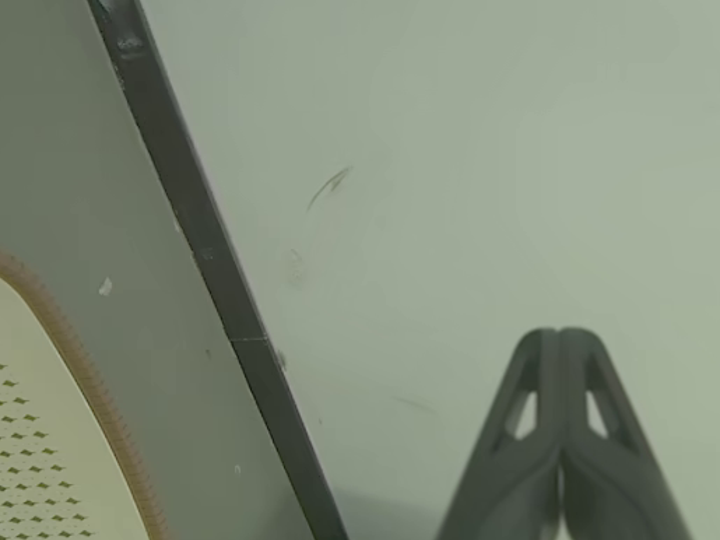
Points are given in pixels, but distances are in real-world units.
> Measure how far point x=88, y=126 and point x=562, y=62 are from each other. Use a full sentence.
As the crow flies, point x=88, y=126 to point x=562, y=62 is 40.2cm.
> Can you tell how far point x=614, y=311 is from the camera? Use a full sentence.
Looking through the camera, point x=614, y=311 is about 60.7cm away.
> distance from camera to point x=280, y=200? Use a full sentence.
In this image, the depth of point x=280, y=200 is roughly 69.7cm.
> Distance of point x=318, y=84 from the lens? Use a full sentence.
The range from the camera to point x=318, y=84 is 62.7cm.
> camera to point x=88, y=126 distance pls
Use a full sentence.
Point x=88, y=126 sits 66.0cm from the camera.
> How far is point x=462, y=283 away from point x=245, y=77? Use a full sentence.
Measured in 3D, the distance from point x=462, y=283 to point x=245, y=77 is 26.5cm.
> What's the camera depth reading for point x=462, y=283? Use a full sentence.
The distance between the camera and point x=462, y=283 comes out to 65.9cm.
